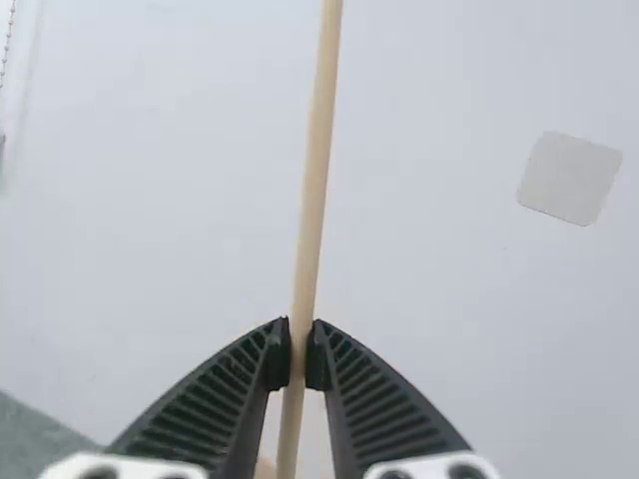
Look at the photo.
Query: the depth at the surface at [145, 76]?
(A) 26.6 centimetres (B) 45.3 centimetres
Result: B
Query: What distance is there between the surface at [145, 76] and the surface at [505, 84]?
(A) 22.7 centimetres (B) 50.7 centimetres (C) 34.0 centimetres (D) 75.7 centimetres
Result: C
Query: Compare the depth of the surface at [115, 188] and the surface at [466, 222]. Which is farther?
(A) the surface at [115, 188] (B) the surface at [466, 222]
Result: A
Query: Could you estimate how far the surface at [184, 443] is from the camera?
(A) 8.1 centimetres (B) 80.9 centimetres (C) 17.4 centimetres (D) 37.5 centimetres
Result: A
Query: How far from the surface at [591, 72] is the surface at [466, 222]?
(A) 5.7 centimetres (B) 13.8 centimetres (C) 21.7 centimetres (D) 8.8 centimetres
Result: B
